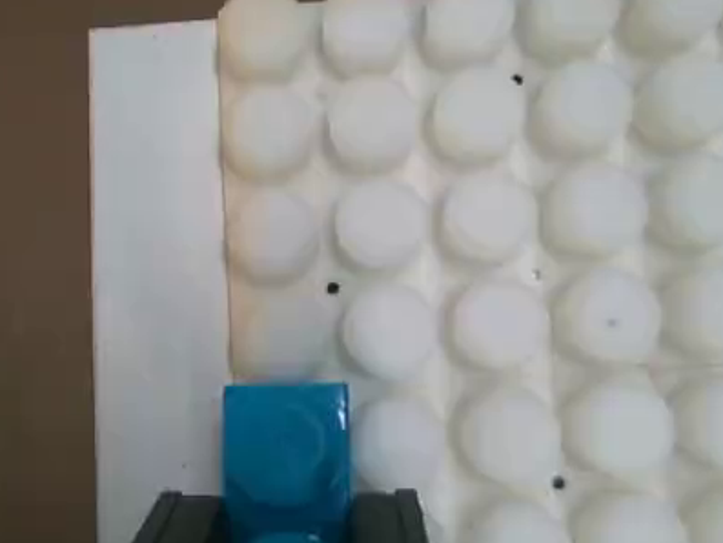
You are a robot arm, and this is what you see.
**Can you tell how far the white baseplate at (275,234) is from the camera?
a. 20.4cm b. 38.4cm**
a. 20.4cm

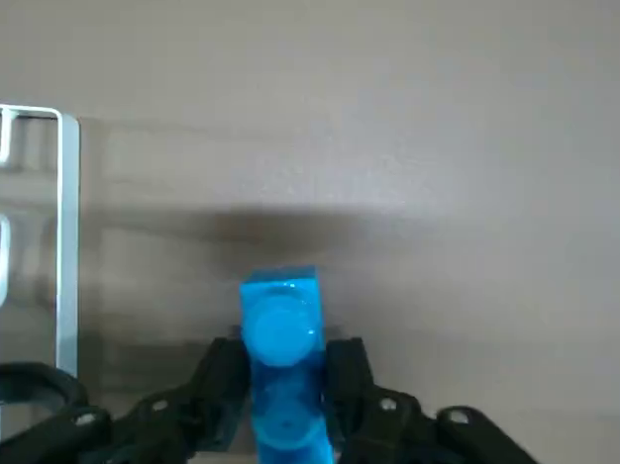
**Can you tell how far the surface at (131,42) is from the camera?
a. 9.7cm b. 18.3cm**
b. 18.3cm

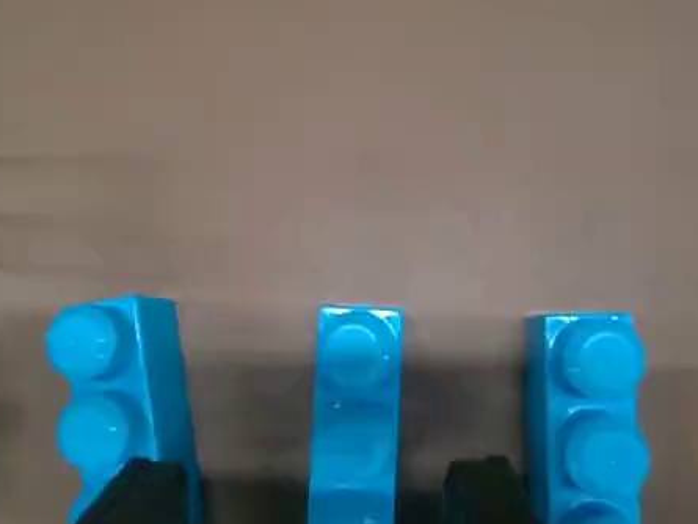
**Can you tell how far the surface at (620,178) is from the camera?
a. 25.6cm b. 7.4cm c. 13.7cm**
a. 25.6cm

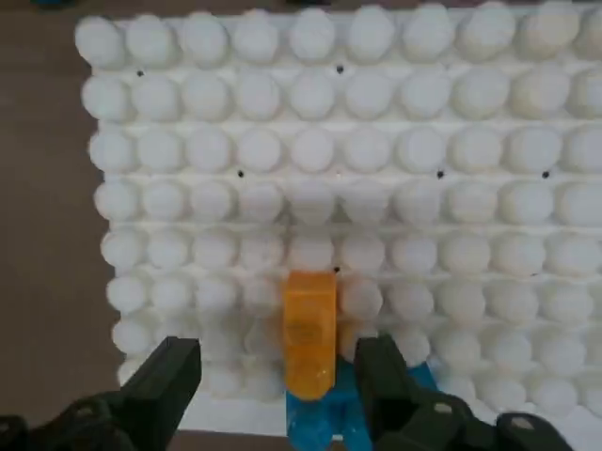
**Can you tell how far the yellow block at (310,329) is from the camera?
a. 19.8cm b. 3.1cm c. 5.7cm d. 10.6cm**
a. 19.8cm

